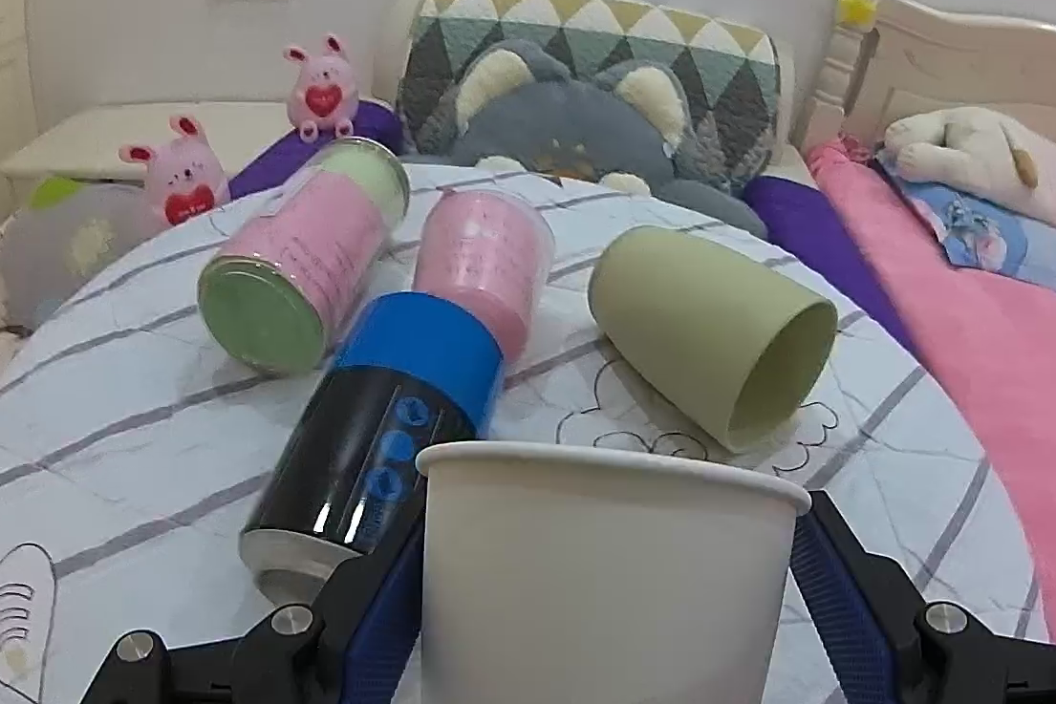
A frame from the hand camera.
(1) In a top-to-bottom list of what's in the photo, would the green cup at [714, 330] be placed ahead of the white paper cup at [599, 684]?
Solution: yes
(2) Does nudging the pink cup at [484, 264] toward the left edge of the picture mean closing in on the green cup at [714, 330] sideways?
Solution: no
